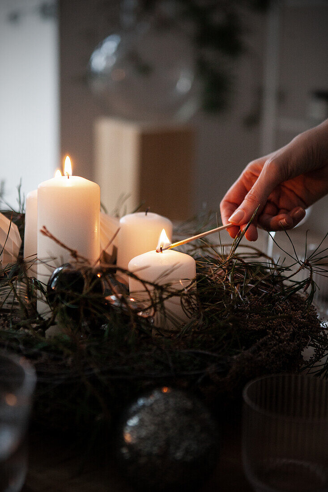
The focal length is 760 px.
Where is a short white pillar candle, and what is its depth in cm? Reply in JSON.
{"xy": [163, 275], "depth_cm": 70.5}
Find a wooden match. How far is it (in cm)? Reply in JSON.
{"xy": [193, 237], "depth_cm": 75.0}
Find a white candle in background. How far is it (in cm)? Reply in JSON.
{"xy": [67, 221], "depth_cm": 70.7}
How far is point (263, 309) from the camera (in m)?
0.719
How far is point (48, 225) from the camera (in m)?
0.710
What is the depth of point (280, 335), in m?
0.678
